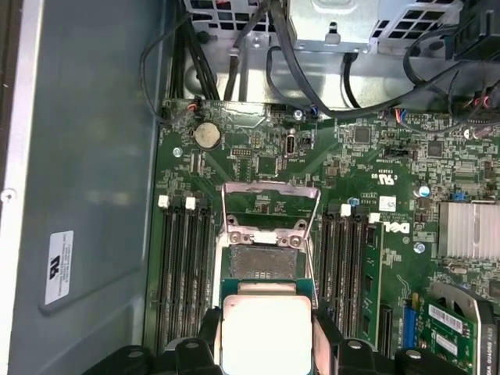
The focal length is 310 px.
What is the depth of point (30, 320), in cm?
12.1
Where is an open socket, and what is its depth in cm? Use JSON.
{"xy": [261, 266], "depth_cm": 23.9}
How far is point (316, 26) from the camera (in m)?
0.169
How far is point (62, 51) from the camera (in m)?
0.131
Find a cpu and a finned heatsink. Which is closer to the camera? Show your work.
Cpu: at (266, 334), depth ≈ 14.2 cm
Finned heatsink: at (469, 230), depth ≈ 23.0 cm
Comparison: 14.2 < 23.0
Answer: cpu
